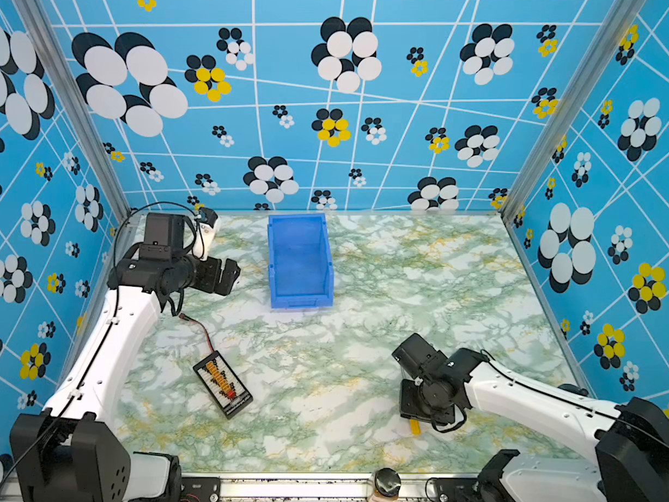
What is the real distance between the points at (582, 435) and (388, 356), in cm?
49.1
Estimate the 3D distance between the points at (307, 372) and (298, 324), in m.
0.12
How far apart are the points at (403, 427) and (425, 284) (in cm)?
37.8
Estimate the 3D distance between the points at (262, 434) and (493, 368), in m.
0.48
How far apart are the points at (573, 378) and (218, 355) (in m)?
0.82
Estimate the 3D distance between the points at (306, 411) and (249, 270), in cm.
40.2
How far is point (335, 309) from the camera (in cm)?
101.2
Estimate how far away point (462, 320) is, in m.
1.00
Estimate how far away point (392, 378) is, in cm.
90.2
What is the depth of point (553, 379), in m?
0.90
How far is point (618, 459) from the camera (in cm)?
41.1
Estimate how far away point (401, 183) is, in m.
1.19
